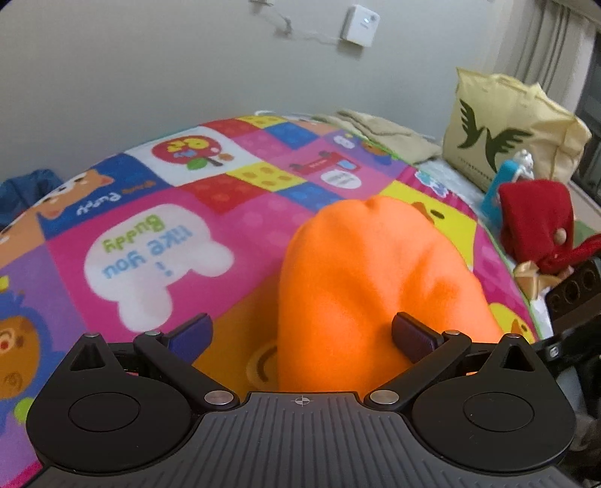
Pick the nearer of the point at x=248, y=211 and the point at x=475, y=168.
The point at x=248, y=211
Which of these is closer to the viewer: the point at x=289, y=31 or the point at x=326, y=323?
The point at x=326, y=323
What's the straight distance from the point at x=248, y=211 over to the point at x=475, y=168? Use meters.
0.764 m
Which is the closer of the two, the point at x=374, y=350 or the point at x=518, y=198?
The point at x=374, y=350
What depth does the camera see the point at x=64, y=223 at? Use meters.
0.227 m
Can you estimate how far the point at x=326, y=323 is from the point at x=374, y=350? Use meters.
0.027 m
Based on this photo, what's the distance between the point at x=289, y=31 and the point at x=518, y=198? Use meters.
0.797 m
